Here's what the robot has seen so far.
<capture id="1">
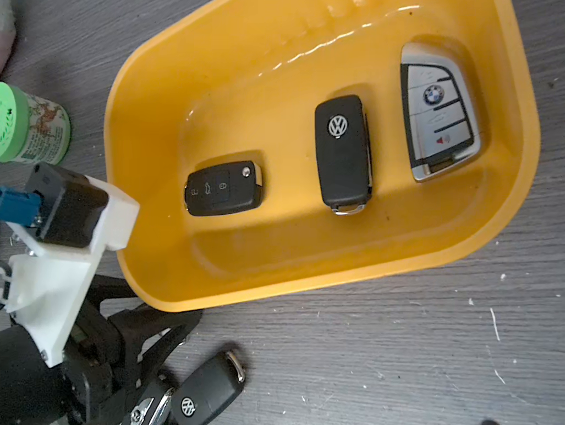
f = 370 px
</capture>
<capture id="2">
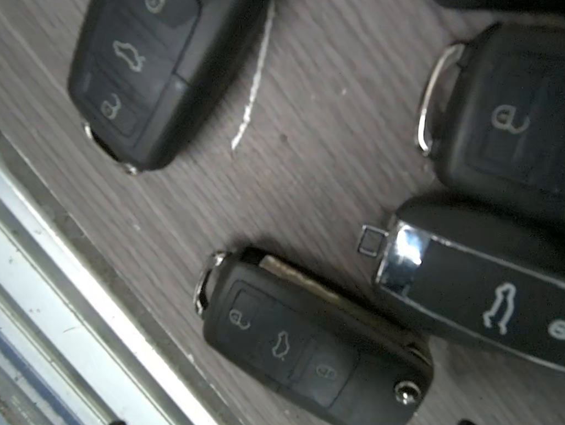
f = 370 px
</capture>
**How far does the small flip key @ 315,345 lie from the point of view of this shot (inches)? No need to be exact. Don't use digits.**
four inches

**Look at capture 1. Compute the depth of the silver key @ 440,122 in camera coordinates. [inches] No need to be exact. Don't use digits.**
eight inches

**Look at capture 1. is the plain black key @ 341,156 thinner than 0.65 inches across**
no

